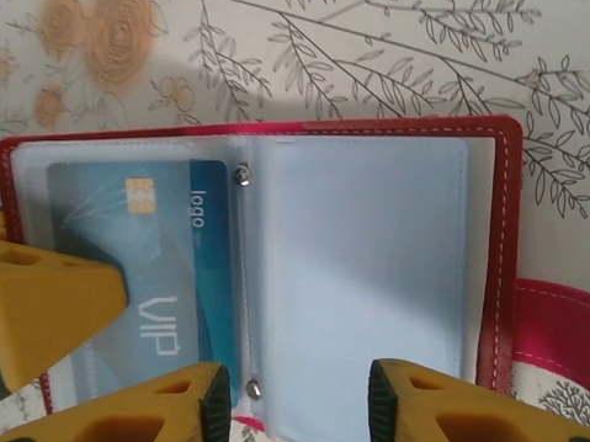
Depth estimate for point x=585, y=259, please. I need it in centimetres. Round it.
It's roughly 12 cm from the lens.

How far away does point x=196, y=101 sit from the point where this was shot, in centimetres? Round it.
18 cm or so.

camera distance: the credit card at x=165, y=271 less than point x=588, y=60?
No.

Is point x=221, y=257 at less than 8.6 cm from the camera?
No.

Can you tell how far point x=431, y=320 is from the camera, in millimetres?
125 mm or so.

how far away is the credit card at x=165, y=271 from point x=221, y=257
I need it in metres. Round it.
Around 0.02 m.

